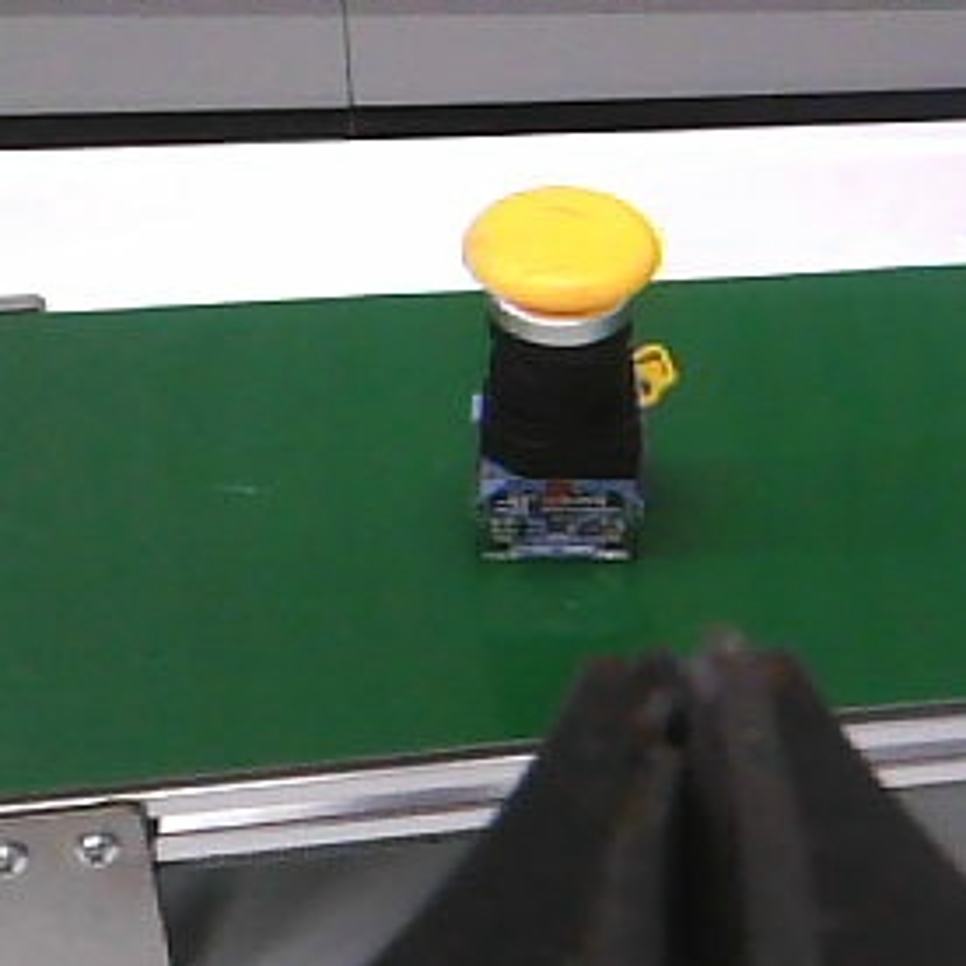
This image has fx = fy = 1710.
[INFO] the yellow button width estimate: 3.8 centimetres
